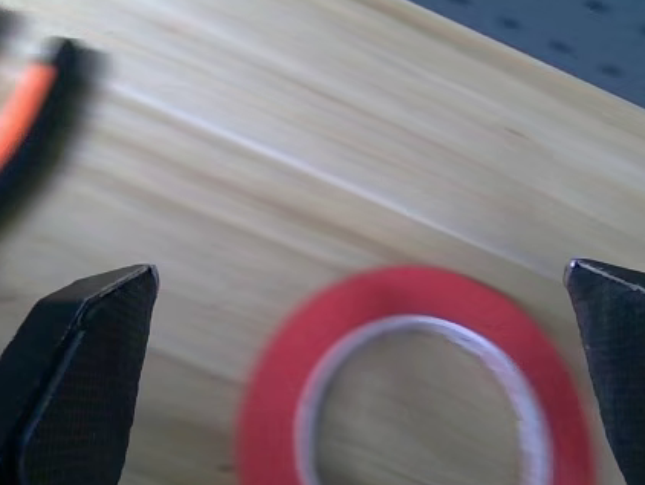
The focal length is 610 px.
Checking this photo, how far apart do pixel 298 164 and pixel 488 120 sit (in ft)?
0.286

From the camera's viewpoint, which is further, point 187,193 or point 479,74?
point 479,74

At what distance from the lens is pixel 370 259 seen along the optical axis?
0.709 ft

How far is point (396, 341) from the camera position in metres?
0.205

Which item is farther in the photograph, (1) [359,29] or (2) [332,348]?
(1) [359,29]

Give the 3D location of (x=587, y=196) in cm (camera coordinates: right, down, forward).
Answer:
(11.0, -1.9, 25.4)

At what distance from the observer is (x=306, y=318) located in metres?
0.197

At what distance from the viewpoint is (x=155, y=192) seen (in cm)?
20.4

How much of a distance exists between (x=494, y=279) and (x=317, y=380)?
79 mm

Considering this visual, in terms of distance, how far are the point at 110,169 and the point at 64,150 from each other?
16 millimetres

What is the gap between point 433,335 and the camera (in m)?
0.209

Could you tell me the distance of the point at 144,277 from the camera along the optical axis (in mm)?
95

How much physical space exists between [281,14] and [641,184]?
0.170 metres

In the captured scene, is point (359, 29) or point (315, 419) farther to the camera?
point (359, 29)

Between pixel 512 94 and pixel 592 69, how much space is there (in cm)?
5.0

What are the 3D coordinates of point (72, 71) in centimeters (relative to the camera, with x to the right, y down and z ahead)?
(-8.7, -6.0, 20.7)

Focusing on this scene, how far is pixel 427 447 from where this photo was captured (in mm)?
193

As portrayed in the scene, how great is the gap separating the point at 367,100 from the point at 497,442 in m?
0.137

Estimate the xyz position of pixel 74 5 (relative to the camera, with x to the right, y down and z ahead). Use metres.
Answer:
(-0.095, -0.091, 0.227)

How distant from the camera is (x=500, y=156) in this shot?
9.85 inches

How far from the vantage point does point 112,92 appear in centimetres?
21.4
